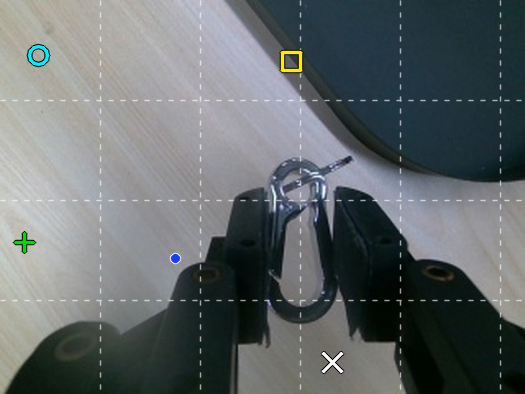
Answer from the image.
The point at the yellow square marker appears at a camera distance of 17.3 centimetres.
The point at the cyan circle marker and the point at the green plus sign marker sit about 9.6 centimetres from each other.
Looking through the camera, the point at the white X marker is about 18.7 centimetres away.
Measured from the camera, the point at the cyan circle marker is 17.9 centimetres away.
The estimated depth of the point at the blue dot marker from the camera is 18.5 centimetres.
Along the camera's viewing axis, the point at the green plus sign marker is 18.8 centimetres out.
